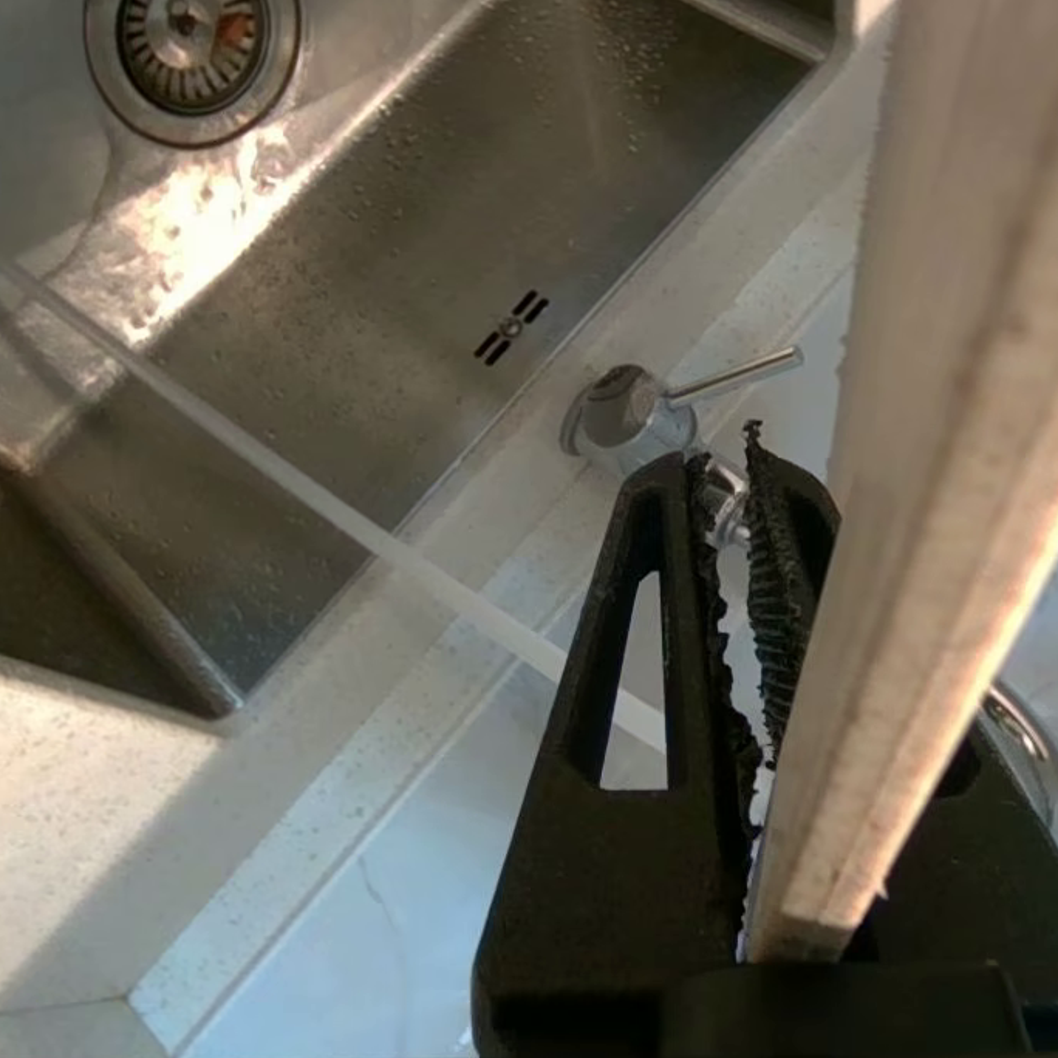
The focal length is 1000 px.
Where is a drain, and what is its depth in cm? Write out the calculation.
Location: (192, 22)
Endpoints: (88, 54), (294, 54)
Size in pixels = 294 - 88 = 206 px
True size ≈ 10.8 cm
Depth = focal length · true size / size in pixels = 1000 · 10.8 / 206 = 52.4 cm
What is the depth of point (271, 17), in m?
0.521
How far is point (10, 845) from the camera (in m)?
0.398
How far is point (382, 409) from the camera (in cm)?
54.4
